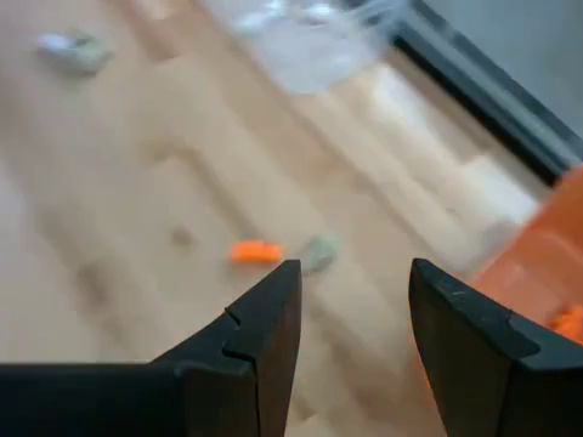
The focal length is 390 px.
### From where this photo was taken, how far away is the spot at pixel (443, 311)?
approx. 8.0 centimetres

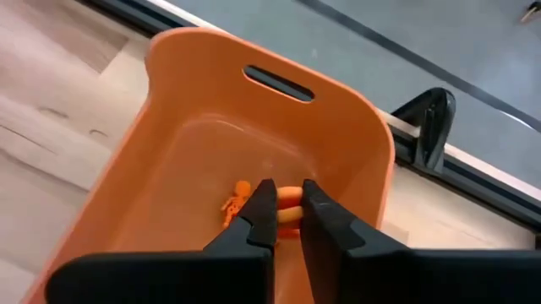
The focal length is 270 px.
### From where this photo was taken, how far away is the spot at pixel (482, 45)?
approx. 156.2 centimetres

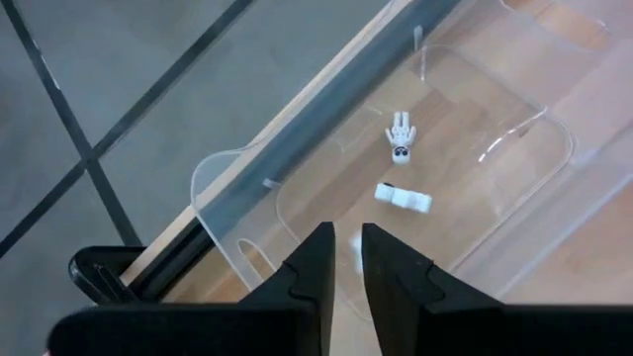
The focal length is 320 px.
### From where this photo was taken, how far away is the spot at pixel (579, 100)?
approx. 19.5 centimetres

